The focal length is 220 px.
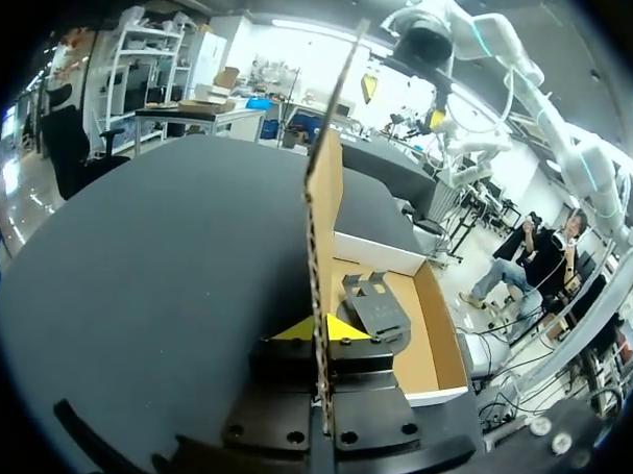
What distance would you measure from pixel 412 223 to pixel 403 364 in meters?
1.604

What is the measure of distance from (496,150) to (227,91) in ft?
5.816

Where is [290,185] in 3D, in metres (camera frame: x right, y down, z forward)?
(-0.055, -0.108, 0.455)

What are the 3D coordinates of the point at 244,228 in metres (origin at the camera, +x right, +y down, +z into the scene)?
(-0.102, -0.012, 0.300)

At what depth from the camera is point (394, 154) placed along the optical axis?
1363 millimetres

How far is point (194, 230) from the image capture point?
0.266 meters

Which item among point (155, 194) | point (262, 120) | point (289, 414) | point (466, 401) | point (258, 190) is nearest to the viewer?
point (289, 414)

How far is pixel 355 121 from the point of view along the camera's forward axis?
3.865 metres

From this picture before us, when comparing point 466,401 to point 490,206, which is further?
point 490,206

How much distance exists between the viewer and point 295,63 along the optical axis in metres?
3.462

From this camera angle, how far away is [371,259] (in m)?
0.302

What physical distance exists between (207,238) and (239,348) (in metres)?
0.156

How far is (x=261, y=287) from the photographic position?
23.0cm

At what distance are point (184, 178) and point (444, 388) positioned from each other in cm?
52.6

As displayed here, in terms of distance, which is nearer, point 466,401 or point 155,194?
point 466,401

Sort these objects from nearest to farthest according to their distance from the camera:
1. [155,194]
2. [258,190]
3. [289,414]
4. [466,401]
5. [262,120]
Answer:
1. [289,414]
2. [466,401]
3. [155,194]
4. [258,190]
5. [262,120]

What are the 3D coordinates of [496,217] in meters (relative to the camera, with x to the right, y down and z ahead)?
(3.869, -0.449, 3.538)

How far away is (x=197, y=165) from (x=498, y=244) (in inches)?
189.27

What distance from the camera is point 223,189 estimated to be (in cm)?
37.1

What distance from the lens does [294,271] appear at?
26.4 centimetres

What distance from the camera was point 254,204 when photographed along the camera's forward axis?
0.358m

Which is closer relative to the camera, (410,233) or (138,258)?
(138,258)

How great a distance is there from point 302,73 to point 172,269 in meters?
4.804
